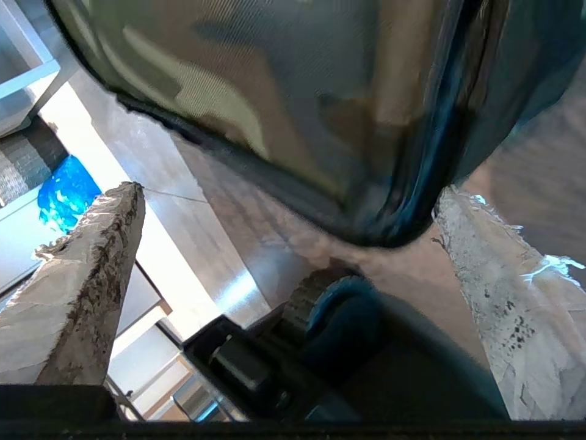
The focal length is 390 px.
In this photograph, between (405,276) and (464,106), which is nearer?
(464,106)

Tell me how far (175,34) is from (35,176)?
2.13m

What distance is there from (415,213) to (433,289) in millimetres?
339

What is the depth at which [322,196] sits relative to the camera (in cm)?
22.3

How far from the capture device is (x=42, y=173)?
75.97 inches

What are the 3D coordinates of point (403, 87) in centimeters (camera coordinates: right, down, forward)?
(3.9, -4.8, 14.7)

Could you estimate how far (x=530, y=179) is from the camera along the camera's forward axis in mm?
319

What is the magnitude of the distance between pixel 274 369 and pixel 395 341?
0.19 meters

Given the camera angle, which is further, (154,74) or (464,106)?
(154,74)

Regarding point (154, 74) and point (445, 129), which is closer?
point (445, 129)

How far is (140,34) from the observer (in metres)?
0.22

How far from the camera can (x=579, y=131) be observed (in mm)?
274

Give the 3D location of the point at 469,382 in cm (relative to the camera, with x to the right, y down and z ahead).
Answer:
(21.2, 19.7, 49.5)

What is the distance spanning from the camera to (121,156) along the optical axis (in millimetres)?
1158

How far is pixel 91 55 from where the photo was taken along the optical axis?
0.29 metres

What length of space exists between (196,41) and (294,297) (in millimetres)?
398

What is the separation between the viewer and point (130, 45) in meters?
0.24

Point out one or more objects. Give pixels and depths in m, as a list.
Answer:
- bag (292,74): 0.180 m
